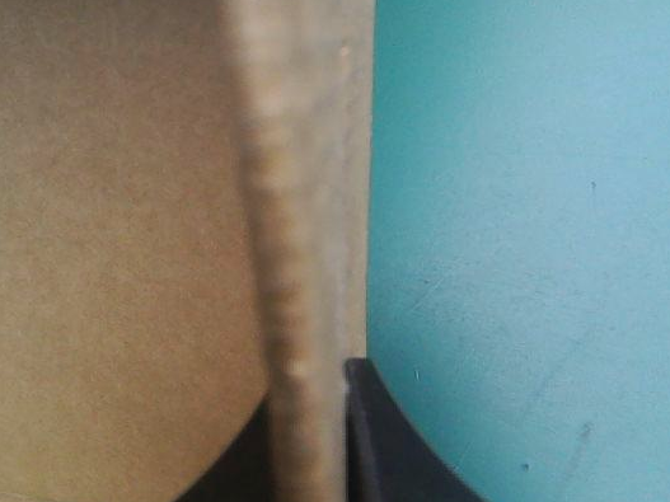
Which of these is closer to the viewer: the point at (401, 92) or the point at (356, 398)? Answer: The point at (356, 398), by the look of it.
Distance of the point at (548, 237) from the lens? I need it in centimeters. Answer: Close to 38.5 cm.
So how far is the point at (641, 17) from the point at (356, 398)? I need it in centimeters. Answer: Roughly 40.9 cm.
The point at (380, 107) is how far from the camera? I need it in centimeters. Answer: Roughly 43.7 cm from the viewpoint.
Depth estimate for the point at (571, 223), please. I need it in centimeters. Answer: Roughly 38.4 cm from the viewpoint.
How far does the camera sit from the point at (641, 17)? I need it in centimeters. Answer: Roughly 41.5 cm.
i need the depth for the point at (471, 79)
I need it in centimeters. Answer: Roughly 42.8 cm.
